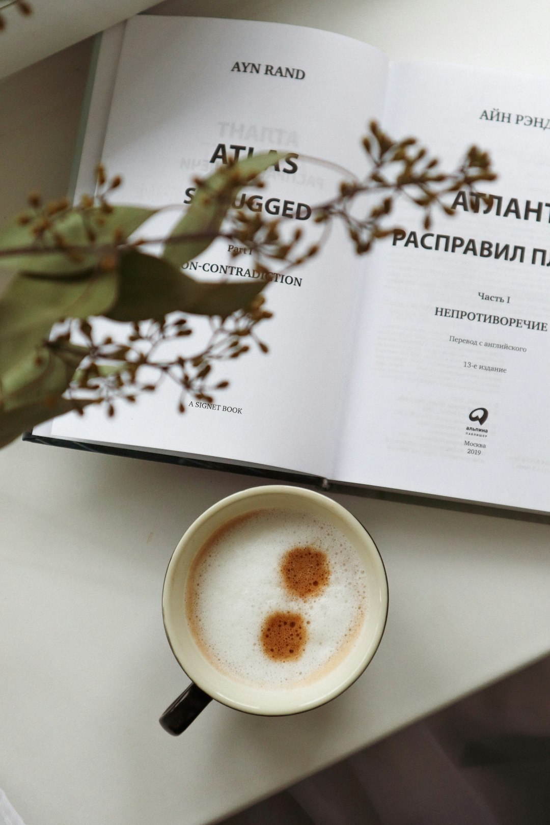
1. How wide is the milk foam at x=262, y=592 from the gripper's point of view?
I'd say 3.0 in.
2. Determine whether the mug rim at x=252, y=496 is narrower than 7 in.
Yes.
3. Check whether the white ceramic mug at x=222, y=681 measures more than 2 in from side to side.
Yes.
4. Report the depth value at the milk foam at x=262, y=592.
About 18.3 in.
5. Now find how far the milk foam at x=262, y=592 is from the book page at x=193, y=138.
8.0 in
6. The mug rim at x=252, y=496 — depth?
That's 18.0 in.
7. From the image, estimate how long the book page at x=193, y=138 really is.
I'd put the book page at x=193, y=138 at 7.7 in.
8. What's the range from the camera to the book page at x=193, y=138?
Depth: 19.5 in.
